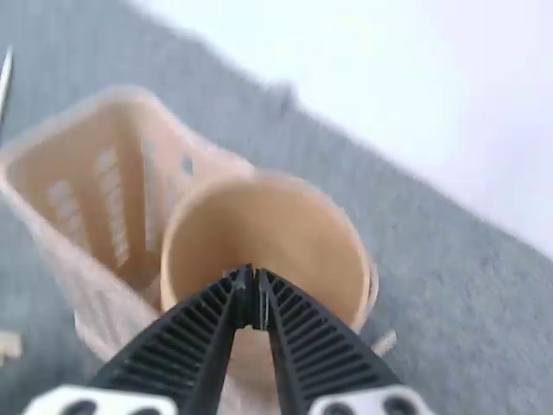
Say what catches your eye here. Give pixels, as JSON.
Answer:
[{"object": "brown paper cup", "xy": [276, 234]}]

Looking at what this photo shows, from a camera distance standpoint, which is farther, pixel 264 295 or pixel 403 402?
pixel 264 295

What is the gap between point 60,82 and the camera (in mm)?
419

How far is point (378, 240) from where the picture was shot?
37.1cm

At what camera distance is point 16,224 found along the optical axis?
32.4 cm

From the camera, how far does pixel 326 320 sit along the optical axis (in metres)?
0.10

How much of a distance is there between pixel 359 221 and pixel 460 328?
127mm

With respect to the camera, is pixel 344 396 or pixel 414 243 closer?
pixel 344 396

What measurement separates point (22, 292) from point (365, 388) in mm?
306

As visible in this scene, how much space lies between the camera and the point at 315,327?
4.01 inches

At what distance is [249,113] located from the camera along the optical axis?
43.2 cm

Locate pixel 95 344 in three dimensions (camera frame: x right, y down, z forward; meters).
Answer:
(-0.129, 0.093, 0.266)

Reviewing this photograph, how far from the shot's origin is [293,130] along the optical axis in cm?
43.0

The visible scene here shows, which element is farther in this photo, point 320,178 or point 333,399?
point 320,178

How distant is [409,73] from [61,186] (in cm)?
31.8

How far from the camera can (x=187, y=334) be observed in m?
0.09

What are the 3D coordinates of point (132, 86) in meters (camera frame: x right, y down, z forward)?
(-0.169, -0.135, 0.434)

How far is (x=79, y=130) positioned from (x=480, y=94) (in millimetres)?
335
